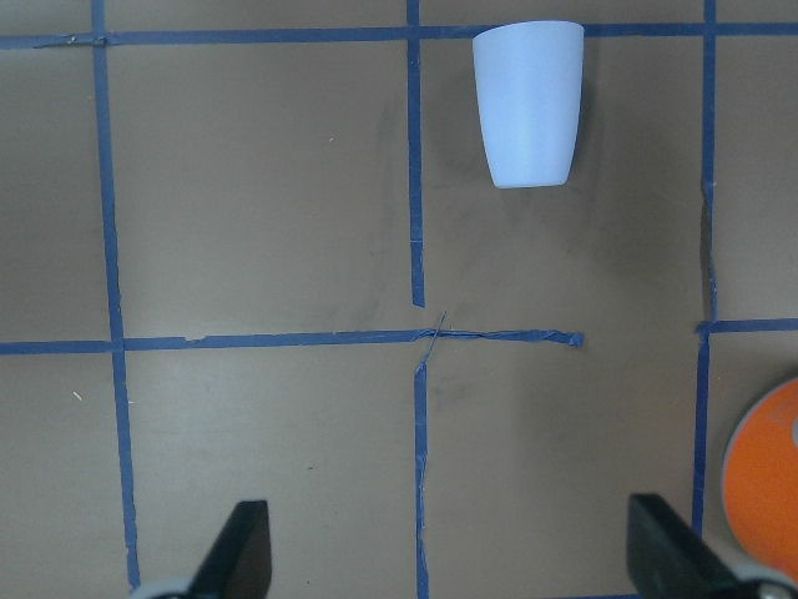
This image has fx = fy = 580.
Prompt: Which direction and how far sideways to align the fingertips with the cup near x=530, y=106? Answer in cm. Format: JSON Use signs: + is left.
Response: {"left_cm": -7.4}

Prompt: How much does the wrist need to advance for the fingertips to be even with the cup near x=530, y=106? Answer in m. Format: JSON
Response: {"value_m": 0.258}

